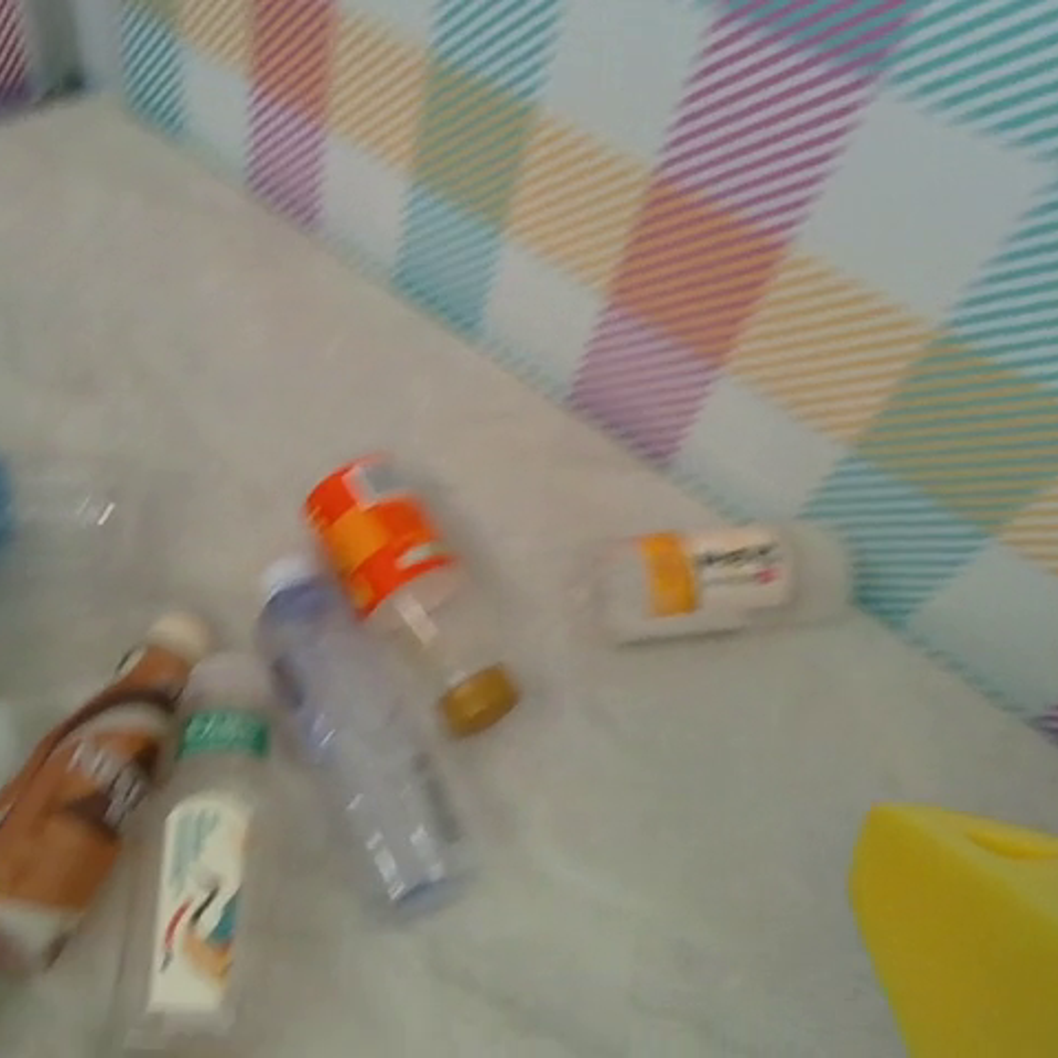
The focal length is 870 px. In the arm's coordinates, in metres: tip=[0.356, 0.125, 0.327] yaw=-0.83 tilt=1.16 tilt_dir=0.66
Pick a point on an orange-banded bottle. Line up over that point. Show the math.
Orange-banded bottle: at (378, 541)
Spot straight below the gripper: below the image
Gap right in the image ~ 0.026 m
Gap up in the image ~ 0.248 m
Image right, in the arm's axes = (cos(yaw), sin(yaw)) = (cos(-0.83), sin(-0.83)) = (0.675, -0.738)
Image up, in the arm's axes = (-sin(yaw), cos(yaw)) = (0.738, 0.675)
Move = gap right * image right + gap up * image up = 0.026 * (0.675, -0.738) + 0.248 * (0.738, 0.675) = (0.201, 0.148) m
Target = tip + move = (0.356, 0.125) + (0.201, 0.148) = (0.557, 0.273) m
Distance to move = sqrt(0.201**2 + 0.148**2) = 0.250 m
Lined up before the move (within 0.02 m)? 0.250 >= 0.02, so no
